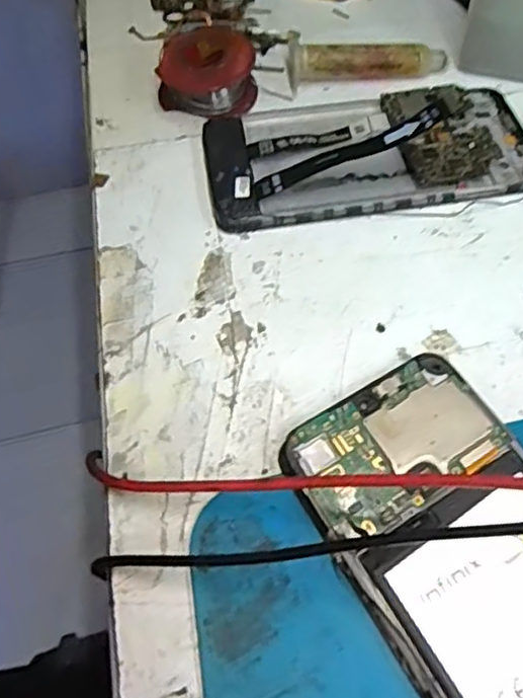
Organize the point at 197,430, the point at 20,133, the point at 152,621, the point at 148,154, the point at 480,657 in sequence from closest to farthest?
the point at 480,657, the point at 152,621, the point at 197,430, the point at 148,154, the point at 20,133

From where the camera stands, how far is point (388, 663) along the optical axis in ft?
0.649

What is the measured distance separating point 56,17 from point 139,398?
1.224m

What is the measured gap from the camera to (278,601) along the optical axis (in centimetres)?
21.1

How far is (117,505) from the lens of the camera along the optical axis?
0.228 meters

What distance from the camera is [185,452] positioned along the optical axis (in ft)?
0.779

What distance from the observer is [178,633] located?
0.209 metres

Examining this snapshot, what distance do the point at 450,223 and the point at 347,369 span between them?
0.294 ft

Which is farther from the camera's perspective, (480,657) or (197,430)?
(197,430)

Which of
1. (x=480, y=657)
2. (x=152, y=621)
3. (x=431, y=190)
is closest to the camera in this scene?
(x=480, y=657)

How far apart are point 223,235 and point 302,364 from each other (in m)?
0.073

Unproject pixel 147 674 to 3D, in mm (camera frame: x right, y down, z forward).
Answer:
(-32, 91, 205)

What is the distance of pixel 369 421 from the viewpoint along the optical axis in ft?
0.750

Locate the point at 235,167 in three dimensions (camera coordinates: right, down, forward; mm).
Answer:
(-12, -84, 293)

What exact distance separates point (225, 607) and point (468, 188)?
0.652 ft

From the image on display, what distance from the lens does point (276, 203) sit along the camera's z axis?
28.4cm

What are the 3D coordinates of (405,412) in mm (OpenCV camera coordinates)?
(51, 22, 230)

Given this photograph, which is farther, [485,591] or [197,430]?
[197,430]

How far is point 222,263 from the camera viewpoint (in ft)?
0.911

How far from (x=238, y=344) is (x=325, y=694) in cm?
11.8

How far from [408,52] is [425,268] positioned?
13.8cm

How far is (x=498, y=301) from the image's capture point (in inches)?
10.23

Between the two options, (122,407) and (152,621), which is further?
(122,407)
